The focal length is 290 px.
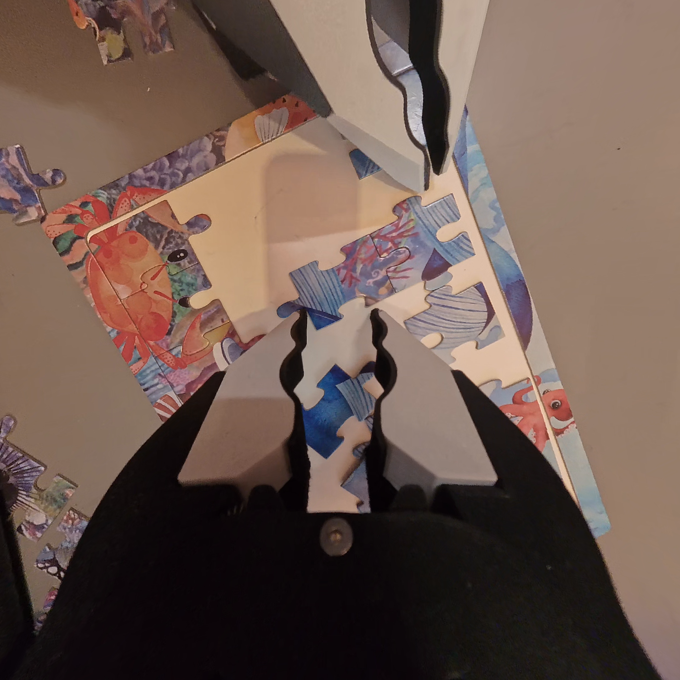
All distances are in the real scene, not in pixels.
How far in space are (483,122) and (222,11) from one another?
12.8 centimetres

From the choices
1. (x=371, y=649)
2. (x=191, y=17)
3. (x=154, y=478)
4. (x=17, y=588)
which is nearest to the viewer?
(x=371, y=649)

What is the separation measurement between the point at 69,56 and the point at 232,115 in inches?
3.08

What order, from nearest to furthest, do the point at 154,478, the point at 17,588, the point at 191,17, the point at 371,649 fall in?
1. the point at 371,649
2. the point at 154,478
3. the point at 191,17
4. the point at 17,588

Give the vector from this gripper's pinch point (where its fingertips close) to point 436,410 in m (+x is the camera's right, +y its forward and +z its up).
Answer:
(0.026, -0.073, -0.034)

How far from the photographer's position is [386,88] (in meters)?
0.092

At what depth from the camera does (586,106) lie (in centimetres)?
14.2

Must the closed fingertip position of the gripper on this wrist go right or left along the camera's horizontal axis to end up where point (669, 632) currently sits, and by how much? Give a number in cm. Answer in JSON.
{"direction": "right", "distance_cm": 22.4}

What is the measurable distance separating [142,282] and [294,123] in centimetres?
11.3

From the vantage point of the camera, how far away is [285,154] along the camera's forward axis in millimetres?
143

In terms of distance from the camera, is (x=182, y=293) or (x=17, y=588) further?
(x=17, y=588)

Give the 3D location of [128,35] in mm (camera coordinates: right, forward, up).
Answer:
(-99, 133, 142)

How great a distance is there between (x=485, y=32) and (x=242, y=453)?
20.8 cm

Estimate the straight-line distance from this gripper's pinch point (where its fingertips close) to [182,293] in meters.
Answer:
0.086

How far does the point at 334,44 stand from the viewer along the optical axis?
0.079 m

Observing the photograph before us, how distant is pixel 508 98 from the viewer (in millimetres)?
141

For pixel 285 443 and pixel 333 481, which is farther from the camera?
pixel 333 481

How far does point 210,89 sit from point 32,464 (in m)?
0.227

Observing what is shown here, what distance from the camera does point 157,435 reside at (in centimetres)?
7.1

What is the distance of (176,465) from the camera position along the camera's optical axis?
0.064 m

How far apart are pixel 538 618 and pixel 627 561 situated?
23.6cm

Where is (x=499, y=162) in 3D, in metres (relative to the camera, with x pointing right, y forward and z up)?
(0.081, 0.146, 0.091)

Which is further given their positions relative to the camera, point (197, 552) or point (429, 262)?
point (429, 262)

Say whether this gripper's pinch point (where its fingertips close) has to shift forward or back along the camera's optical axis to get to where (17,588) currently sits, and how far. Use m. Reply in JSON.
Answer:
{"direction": "forward", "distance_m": 0.022}

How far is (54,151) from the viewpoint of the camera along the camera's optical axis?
0.141 meters

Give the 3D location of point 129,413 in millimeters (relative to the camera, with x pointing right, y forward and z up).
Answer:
(-120, 163, -42)

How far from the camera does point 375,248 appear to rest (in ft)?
0.497
